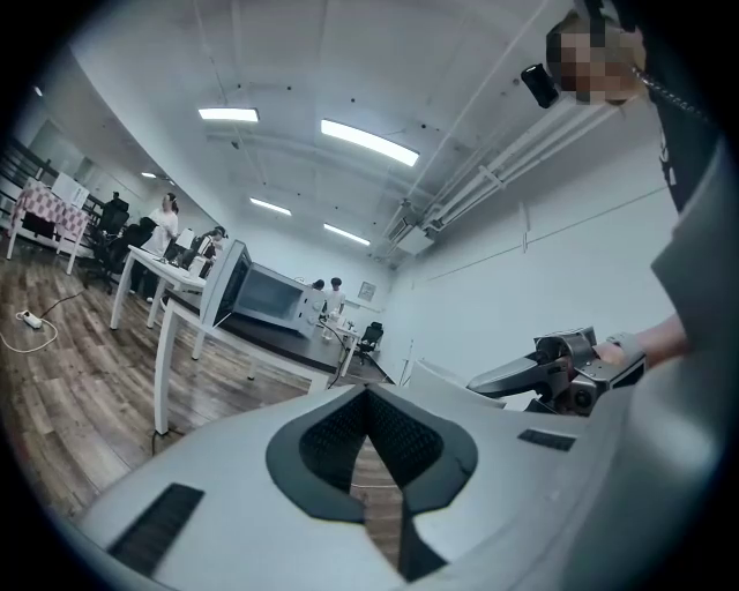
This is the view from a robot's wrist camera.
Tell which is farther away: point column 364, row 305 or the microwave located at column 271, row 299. point column 364, row 305
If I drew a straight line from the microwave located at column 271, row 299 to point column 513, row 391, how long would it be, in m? 0.90
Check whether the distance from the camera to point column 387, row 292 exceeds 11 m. No.
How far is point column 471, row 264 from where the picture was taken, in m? 2.18
